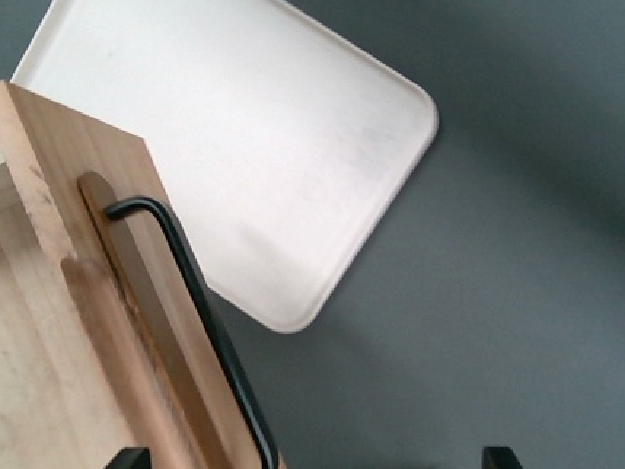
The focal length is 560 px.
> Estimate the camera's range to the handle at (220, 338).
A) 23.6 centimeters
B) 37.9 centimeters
A
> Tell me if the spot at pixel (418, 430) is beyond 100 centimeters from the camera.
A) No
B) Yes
A
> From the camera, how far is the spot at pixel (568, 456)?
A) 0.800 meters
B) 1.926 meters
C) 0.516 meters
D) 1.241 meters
C
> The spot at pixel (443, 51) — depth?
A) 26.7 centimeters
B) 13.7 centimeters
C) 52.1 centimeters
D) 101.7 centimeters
C
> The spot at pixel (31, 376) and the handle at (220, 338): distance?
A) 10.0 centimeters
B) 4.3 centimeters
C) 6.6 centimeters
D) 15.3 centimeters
D
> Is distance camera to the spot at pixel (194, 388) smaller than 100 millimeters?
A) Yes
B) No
B
